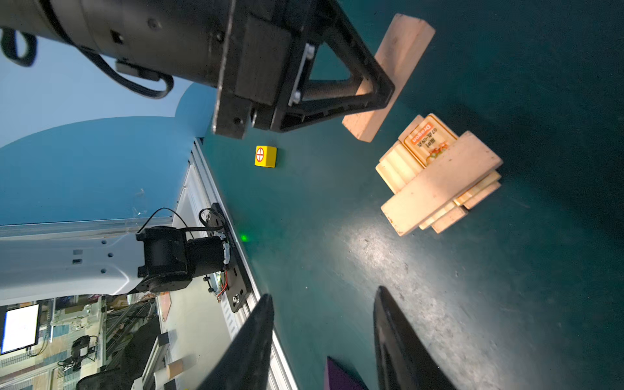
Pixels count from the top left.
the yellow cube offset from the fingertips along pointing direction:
24.8 cm
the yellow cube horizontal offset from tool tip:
6.9 cm left
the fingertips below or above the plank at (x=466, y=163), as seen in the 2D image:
below
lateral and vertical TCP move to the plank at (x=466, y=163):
9.4 cm right, then 3.6 cm up
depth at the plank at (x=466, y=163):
13.2 cm
